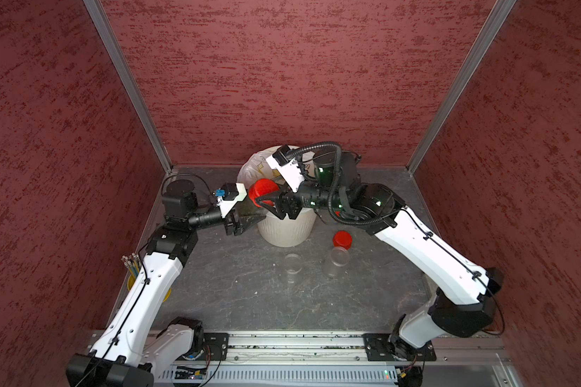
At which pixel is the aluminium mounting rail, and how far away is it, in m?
(245, 347), 0.767 m
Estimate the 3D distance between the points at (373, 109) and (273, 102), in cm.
40.4
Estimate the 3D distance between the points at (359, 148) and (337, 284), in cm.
62.7
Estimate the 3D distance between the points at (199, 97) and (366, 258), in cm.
88.5
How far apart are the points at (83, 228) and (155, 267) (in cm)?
41.9
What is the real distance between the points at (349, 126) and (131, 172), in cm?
89.4
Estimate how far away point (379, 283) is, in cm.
88.6
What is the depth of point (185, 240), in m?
0.53
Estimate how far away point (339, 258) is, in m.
0.81
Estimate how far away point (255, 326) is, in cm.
79.8
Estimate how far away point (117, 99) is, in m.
0.89
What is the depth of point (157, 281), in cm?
46.2
